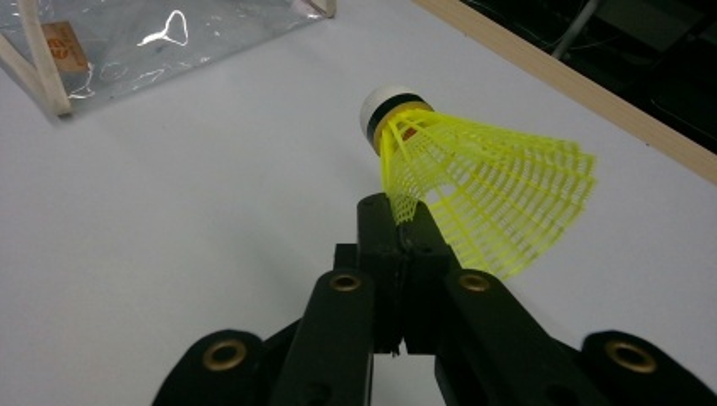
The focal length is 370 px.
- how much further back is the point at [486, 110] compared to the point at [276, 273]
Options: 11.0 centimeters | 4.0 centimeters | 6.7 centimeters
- 11.0 centimeters
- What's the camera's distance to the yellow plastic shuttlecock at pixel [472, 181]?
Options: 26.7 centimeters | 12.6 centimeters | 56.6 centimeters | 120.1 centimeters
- 12.6 centimeters
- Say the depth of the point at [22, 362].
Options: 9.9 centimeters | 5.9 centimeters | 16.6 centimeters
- 16.6 centimeters
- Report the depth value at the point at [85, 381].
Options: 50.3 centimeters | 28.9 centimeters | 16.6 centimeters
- 16.6 centimeters
